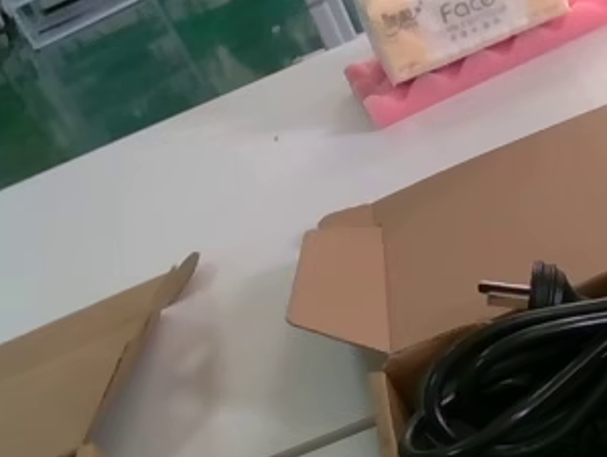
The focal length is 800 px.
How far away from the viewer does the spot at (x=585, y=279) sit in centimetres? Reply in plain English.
I'd estimate 33.1cm.
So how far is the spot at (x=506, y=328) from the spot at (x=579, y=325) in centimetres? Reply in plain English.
Straight line: 2.7cm.
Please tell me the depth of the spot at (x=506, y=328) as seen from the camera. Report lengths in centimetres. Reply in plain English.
Around 29.3cm.
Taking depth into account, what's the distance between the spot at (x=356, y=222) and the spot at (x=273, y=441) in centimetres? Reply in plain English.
Somewhere around 15.5cm.
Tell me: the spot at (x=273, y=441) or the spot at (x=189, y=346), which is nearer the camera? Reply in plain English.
That would be the spot at (x=273, y=441).
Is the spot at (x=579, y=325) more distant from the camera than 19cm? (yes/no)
Yes
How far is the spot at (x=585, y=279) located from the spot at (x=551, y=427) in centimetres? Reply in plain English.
Looks like 7.8cm.
